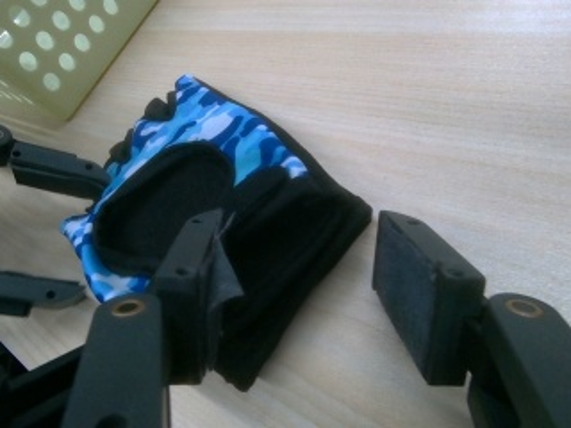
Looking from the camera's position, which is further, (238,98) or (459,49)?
(238,98)

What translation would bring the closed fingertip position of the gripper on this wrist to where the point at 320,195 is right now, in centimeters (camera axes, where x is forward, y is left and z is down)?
(0.8, -0.8, -1.2)

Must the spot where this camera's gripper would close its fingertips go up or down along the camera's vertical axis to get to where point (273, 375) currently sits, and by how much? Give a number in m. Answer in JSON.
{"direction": "down", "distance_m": 0.044}

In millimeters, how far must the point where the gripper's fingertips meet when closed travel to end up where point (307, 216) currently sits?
13

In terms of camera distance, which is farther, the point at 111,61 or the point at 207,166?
the point at 111,61

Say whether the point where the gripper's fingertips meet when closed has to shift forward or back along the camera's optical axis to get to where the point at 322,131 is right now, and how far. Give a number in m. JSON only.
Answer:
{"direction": "forward", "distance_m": 0.044}

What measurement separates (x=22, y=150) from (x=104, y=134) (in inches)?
2.64

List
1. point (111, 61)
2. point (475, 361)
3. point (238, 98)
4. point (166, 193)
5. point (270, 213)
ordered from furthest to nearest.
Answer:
point (111, 61) > point (238, 98) > point (166, 193) > point (270, 213) > point (475, 361)

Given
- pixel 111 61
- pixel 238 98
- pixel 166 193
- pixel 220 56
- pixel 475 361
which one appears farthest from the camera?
pixel 111 61

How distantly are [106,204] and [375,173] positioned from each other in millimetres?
97

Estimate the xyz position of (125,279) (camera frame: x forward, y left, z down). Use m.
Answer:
(0.105, 0.044, 0.018)

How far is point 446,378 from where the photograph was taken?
0.246 feet

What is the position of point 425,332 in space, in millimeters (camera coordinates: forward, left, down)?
(74, -26, 22)

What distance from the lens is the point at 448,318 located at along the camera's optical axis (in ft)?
0.232

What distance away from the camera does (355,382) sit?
0.364 feet

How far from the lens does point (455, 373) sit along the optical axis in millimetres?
75

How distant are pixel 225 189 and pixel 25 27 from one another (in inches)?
6.45

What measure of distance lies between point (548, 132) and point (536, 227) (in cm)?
3.2

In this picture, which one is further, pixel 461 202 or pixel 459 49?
pixel 459 49

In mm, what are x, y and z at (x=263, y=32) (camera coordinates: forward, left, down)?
(200, 12, -94)

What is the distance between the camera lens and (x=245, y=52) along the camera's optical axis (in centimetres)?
19.9

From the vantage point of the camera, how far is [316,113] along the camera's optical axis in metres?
0.162

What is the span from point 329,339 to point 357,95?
0.314ft

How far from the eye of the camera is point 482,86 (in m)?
0.138

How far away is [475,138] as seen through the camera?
0.131m

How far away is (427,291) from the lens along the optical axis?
73 mm
